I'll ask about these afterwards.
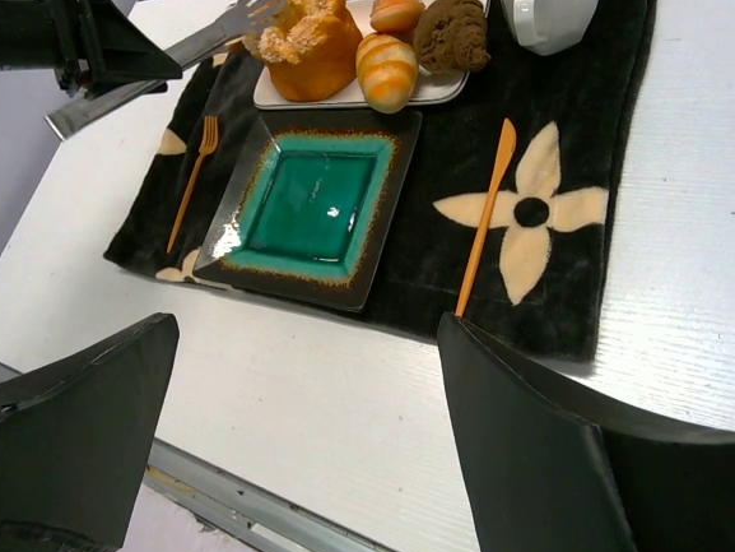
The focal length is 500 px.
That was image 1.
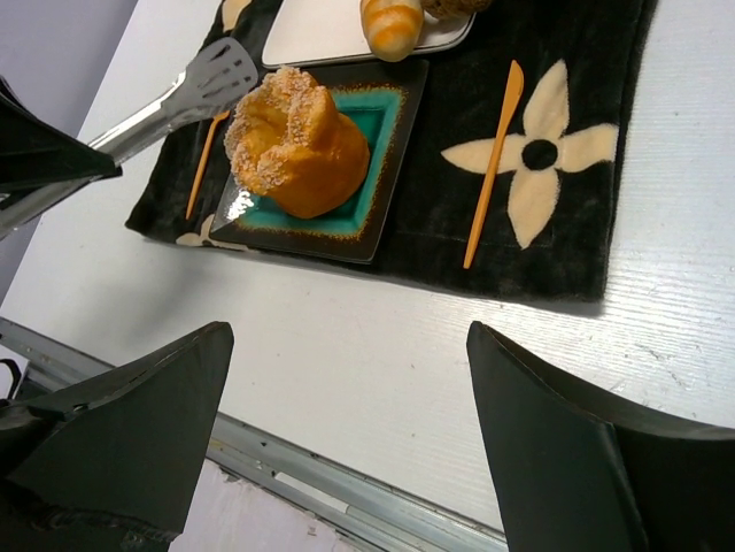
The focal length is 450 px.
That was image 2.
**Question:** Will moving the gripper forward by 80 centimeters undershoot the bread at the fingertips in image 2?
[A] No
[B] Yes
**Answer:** [A]

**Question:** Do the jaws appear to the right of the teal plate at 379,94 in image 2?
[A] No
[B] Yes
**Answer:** [A]

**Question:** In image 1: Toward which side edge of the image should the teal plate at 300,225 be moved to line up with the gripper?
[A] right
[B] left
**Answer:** [A]

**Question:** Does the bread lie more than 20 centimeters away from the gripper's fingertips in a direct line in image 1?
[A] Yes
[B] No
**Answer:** [A]

